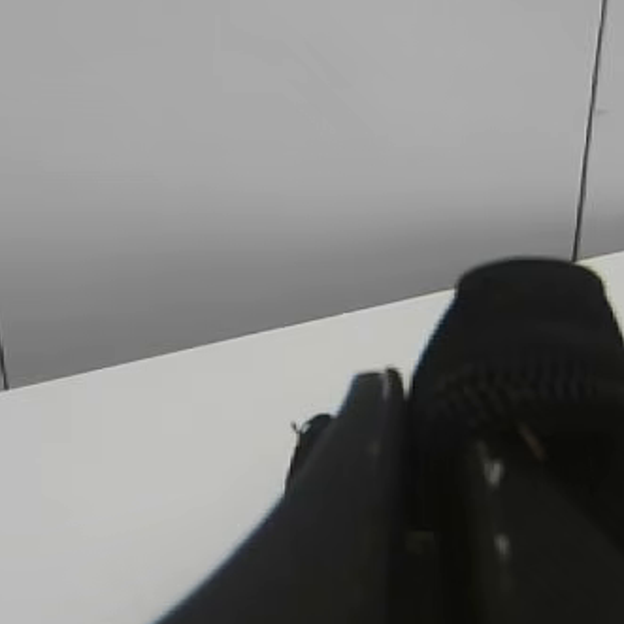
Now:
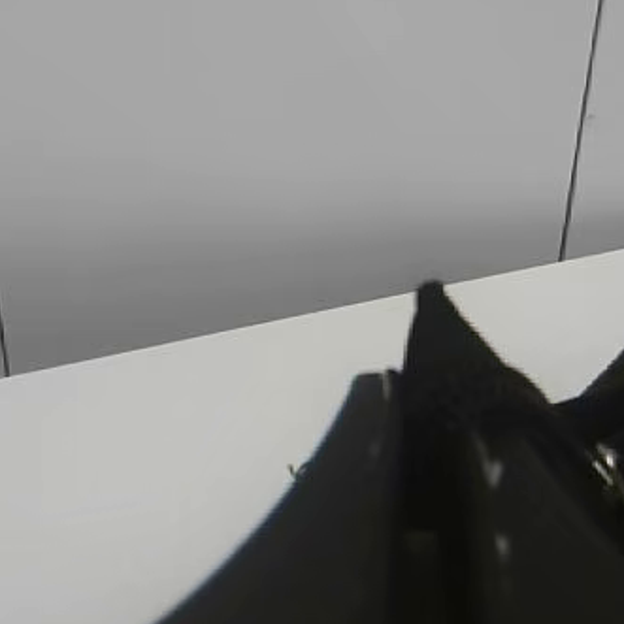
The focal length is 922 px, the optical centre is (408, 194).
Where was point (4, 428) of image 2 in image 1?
[2, 444]
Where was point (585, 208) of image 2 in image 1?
[597, 208]
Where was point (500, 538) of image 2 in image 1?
on the gripper
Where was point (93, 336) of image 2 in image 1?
[94, 351]
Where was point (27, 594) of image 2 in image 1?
[26, 613]
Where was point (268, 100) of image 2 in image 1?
[268, 102]
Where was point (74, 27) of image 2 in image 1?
[67, 30]
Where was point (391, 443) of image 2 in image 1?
on the gripper
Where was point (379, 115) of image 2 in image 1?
[382, 115]
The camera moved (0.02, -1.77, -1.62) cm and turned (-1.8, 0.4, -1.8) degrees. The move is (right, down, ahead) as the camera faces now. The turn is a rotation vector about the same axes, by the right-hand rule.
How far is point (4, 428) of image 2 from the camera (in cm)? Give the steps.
Match in image 1: (2, 444)
Lens distortion: small
With the camera's turn undone = (2, 444) rotated by (1.8, -0.4, 1.8) degrees = (-10, 401)
Shift in y = 401 - 428 = -27 px
Pixels from centre = 401 - 194 = 207 px
Depth = (focal length * move down - pixels from centre * move ahead) / shift = (922 * (-1.77) - 207 * (-1.62)) / (-27) = (-1631.94 - (-335.34)) / (-27) = -1296.6 / (-27) = 48.0 cm
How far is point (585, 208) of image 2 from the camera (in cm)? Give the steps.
Match in image 1: (597, 208)
Lens distortion: small
With the camera's turn undone = (597, 208) rotated by (1.8, -0.4, 1.8) degrees = (590, 185)
Shift in y = 185 - 208 = -23 px
Pixels from centre = 185 - 194 = -9 px
Depth = (focal length * move down - pixels from centre * move ahead) / shift = (922 * (-1.77) - (-9) * (-1.62)) / (-23) = (-1631.94 - 14.58) / (-23) = -1646.52 / (-23) = 71.6 cm
